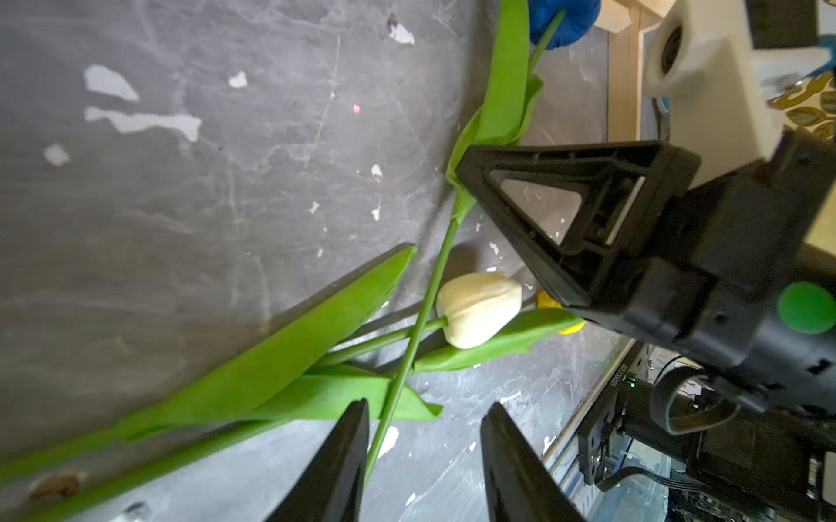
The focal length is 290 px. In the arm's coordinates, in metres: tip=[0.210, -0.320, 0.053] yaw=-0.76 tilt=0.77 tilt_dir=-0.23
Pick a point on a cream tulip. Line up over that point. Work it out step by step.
Cream tulip: pixel (479, 310)
Where the gripper would land: (361, 370)
Gap right in the image ≈ 0.056 m
Gap up in the image ≈ 0.018 m
Image right, in the arm's axes = (cos(yaw), sin(yaw)) = (cos(-0.76), sin(-0.76)) = (0.725, -0.689)
Image up, in the arm's axes = (-sin(yaw), cos(yaw)) = (0.689, 0.725)
Move = gap right × image right + gap up × image up = 0.056 × (0.725, -0.689) + 0.018 × (0.689, 0.725) = (0.053, -0.026) m
Goal = tip + move = (0.210, -0.320) + (0.053, -0.026) = (0.263, -0.346) m
Distance to move = √(0.053² + (-0.026)²) = 0.059 m
Lined up already (within 0.02 m)? 0.059 ≥ 0.02, so no
